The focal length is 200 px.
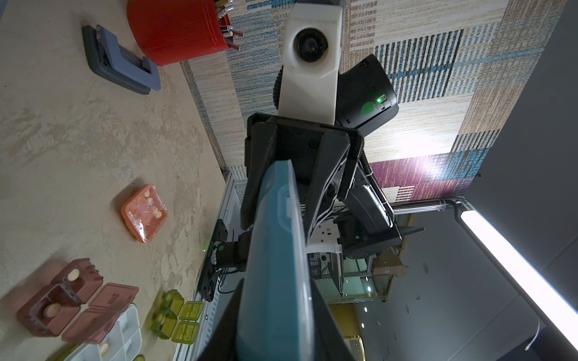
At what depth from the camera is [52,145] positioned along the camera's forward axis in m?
0.21

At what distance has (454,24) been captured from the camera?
19.14 inches

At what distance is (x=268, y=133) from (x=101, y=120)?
0.27 meters

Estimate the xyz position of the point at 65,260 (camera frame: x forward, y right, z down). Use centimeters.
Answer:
(21.4, -22.7, 8.5)

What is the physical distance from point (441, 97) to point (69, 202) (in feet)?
2.72

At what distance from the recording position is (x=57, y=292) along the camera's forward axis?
19.1 centimetres

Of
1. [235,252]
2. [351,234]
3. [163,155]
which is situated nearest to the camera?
[163,155]

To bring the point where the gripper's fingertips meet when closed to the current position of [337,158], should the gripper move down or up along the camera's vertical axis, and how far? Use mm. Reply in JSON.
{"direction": "up", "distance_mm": 62}

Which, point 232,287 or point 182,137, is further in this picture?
point 232,287

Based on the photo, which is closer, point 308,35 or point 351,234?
point 308,35

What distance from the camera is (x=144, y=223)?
0.31 metres

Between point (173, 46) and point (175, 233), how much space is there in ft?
1.08

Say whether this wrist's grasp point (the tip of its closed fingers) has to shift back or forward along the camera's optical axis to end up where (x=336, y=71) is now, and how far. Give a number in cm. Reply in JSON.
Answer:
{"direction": "forward", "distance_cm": 4.7}

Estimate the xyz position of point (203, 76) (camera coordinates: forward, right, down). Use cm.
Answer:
(58.1, -21.8, -26.6)

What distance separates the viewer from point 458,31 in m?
0.49

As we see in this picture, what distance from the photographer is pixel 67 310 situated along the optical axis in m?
0.20

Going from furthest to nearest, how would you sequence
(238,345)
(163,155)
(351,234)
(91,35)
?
(351,234) → (163,155) → (91,35) → (238,345)

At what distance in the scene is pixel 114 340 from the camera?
0.24m

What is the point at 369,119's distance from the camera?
0.23m

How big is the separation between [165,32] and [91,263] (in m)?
0.35

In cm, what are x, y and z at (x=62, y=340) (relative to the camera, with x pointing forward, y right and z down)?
(20.3, -21.9, 15.6)

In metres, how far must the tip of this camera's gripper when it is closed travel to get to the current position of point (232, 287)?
0.64

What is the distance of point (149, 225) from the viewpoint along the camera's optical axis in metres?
0.32

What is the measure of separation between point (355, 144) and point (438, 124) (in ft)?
2.17

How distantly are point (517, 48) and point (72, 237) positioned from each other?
960 mm

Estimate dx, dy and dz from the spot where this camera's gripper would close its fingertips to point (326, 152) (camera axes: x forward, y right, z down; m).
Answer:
(0.048, 0.033, -0.066)

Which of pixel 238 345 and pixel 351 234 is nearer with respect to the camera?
pixel 238 345
